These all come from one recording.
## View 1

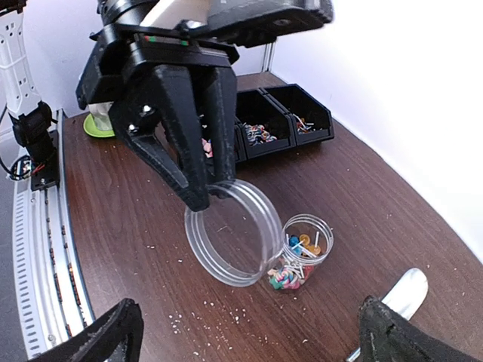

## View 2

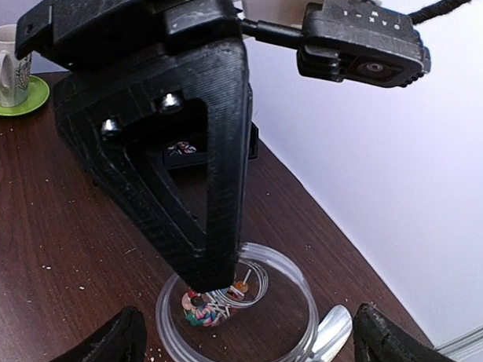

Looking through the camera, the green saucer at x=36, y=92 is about 41.5 centimeters away.
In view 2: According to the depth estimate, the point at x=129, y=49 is 6.6 centimeters from the camera.
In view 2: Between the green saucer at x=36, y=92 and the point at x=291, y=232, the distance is 60.7 centimeters.
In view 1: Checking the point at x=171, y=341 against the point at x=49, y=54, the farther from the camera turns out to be the point at x=49, y=54.
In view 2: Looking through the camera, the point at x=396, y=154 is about 52.7 centimeters away.
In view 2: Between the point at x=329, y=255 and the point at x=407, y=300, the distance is 28.3 centimeters.
